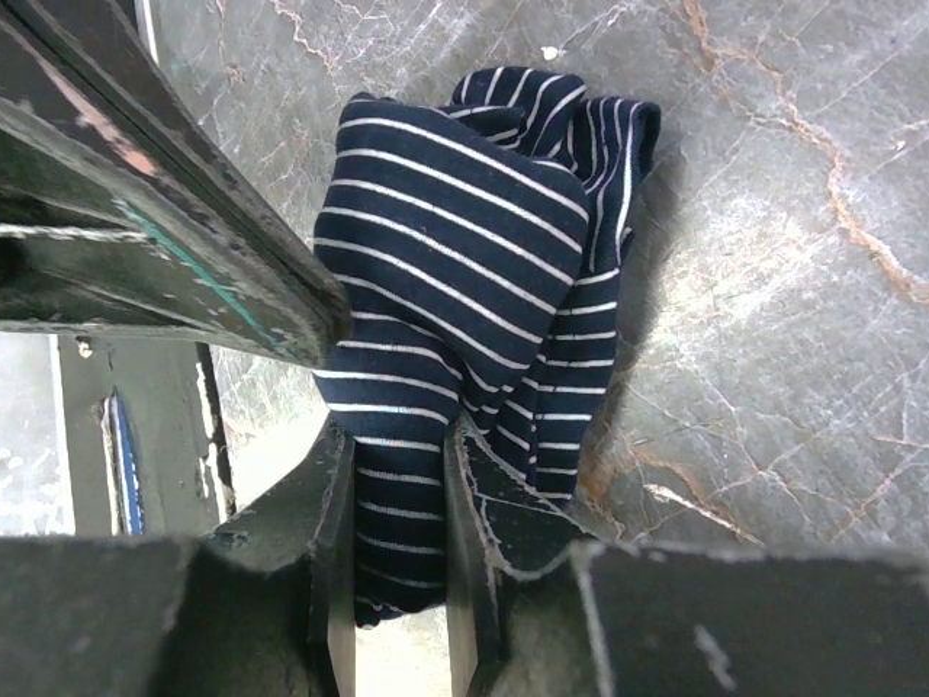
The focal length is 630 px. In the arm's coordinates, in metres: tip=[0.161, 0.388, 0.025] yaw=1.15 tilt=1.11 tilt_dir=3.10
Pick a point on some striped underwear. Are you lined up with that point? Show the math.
Striped underwear: pixel (472, 238)
Going straight down, the gripper lands at: (457, 420)
Error right in the image ≈ 0.031 m
Error up in the image ≈ 0.034 m
Image right, in the arm's axes = (cos(yaw), sin(yaw)) = (cos(1.15), sin(1.15)) = (0.408, 0.913)
Image up, in the arm's axes = (-sin(yaw), cos(yaw)) = (-0.913, 0.408)
Move = error right × image right + error up × image up = 0.031 × (0.408, 0.913) + 0.034 × (-0.913, 0.408) = (-0.018, 0.042) m
Goal = tip + move = (0.161, 0.388) + (-0.018, 0.042) = (0.143, 0.430) m
Length of the move = √((-0.018)² + 0.042²) = 0.046 m
Lined up (within 0.02 m)? 0.046 ≥ 0.02, so no
